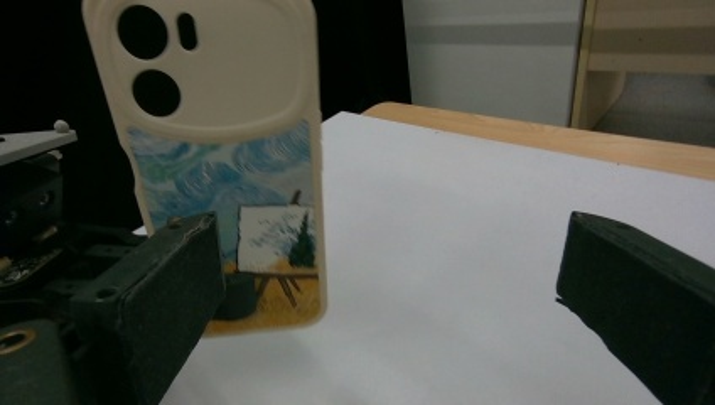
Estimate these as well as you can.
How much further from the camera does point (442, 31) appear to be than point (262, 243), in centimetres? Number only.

137.4

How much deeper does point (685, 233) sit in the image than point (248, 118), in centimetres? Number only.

13.1

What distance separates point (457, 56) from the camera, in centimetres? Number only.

155.7

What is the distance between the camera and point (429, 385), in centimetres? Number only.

22.4

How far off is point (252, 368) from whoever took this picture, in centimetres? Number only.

26.1

